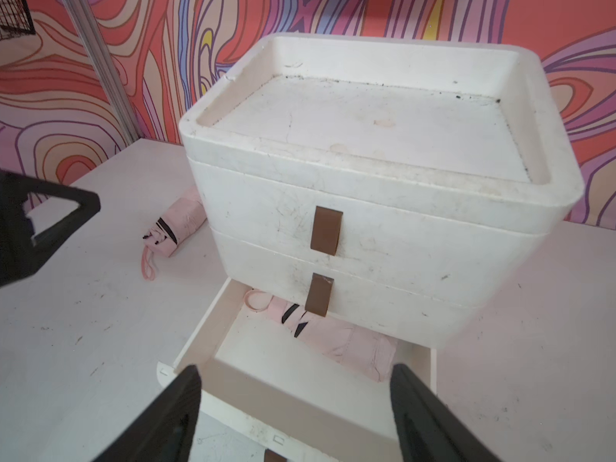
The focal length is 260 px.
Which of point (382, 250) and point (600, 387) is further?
point (600, 387)

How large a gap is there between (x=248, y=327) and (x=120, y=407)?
0.162 m

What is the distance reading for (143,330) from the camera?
13.82 inches

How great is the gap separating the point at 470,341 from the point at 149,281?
47.6 centimetres

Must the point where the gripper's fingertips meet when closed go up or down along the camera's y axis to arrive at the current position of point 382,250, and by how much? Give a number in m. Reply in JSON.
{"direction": "up", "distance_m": 0.036}

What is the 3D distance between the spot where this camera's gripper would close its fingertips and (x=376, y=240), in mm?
122

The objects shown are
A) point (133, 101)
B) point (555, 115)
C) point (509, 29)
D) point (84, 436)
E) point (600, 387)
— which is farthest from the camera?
point (133, 101)

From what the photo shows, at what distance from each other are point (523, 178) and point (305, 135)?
0.507ft

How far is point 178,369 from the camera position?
0.261m

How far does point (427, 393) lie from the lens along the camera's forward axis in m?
0.078

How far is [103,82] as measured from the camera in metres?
0.654

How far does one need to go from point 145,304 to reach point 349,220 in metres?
0.348

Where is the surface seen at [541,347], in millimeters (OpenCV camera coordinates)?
(300, 140, 347)

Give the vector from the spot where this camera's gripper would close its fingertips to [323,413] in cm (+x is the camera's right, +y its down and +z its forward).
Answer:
(2.0, 14.1, 19.7)

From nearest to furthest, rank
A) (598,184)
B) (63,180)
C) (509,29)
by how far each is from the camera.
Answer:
(509,29) < (598,184) < (63,180)

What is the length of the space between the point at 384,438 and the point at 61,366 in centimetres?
40.1

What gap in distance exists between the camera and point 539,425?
0.954ft

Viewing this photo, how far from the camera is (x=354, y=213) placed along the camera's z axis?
186 mm

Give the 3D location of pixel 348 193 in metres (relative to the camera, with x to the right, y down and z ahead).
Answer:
(0.027, -0.024, 0.176)

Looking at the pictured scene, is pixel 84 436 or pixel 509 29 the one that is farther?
pixel 509 29

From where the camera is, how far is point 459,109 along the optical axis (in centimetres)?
25.1

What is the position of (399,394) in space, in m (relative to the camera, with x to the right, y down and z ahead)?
(0.031, 0.052, 0.089)

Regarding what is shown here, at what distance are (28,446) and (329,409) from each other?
0.324 metres

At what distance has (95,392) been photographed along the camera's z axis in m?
0.298

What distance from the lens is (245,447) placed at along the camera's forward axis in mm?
270

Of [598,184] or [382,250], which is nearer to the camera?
[382,250]

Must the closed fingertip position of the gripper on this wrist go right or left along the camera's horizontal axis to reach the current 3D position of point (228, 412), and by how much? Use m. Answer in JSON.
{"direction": "left", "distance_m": 0.069}
